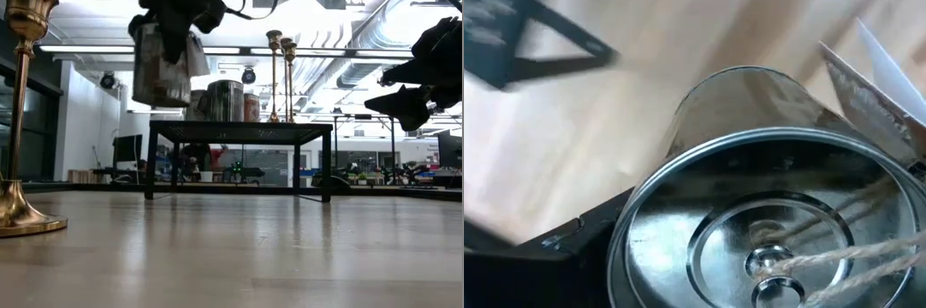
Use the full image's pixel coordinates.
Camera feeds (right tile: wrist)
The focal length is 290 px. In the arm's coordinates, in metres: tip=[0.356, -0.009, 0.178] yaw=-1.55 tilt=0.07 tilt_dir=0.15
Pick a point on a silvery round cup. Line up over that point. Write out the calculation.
Silvery round cup: at (774, 209)
Where the gripper would land: (757, 201)
Error right in the picture ≈ 0.002 m
Error up in the picture ≈ 0.012 m, after correcting for the viewing angle (in raw pixels, the point is below the landing spot)
Picture right, in the arm's axes = (cos(yaw), sin(yaw)) = (cos(-1.55), sin(-1.55)) = (0.021, -1.000)
Picture up, in the arm's axes = (-sin(yaw), cos(yaw)) = (1.000, 0.021)
Move = error right × picture right + error up × picture up = 0.002 × (0.021, -1.000) + 0.012 × (1.000, 0.021) = (0.012, -0.002) m
New position = tip + move = (0.356, -0.009) + (0.012, -0.002) = (0.368, -0.011) m
Distance to move = √(0.012² + (-0.002)²) = 0.012 m
Lined up already (within 0.02 m)? 0.012 < 0.02, so yes
